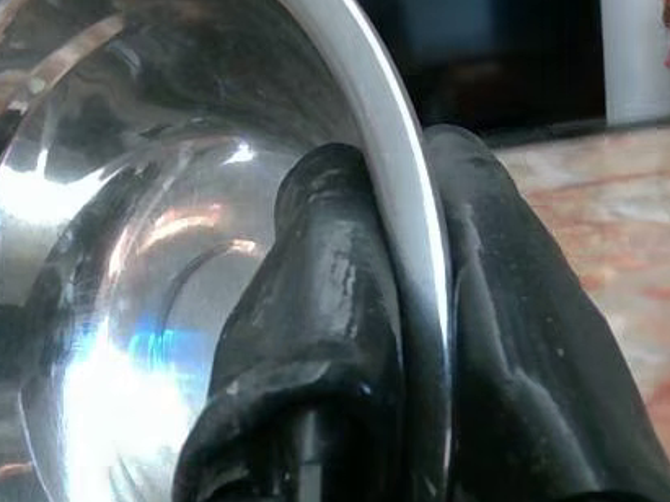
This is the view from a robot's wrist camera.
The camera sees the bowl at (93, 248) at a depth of 15.1cm.
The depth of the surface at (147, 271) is 14.7cm.
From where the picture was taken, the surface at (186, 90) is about 13.2cm away.
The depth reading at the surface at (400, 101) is 6.7cm.
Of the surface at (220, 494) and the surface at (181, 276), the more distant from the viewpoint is the surface at (181, 276).
